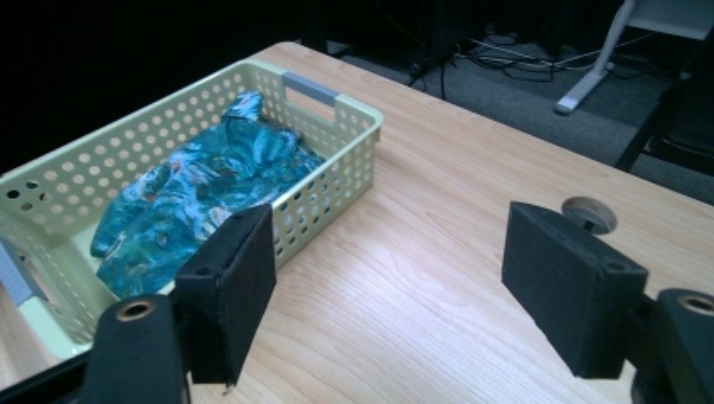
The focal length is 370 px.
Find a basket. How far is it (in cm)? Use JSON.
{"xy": [58, 191], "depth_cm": 33.6}
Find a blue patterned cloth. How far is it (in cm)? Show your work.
Pixel: (246, 159)
Opposite edges: (99, 277), (284, 126)
Span in the image = √((284 − 99)² + (277 − 126)²) = 239 px
True span ≈ 24.5 cm
Distance from the camera = focal length × true span / span in the image = 370 × 24.5 / 239 = 37.9 cm
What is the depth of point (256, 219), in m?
0.089
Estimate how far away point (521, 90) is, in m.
1.704
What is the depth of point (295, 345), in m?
0.285
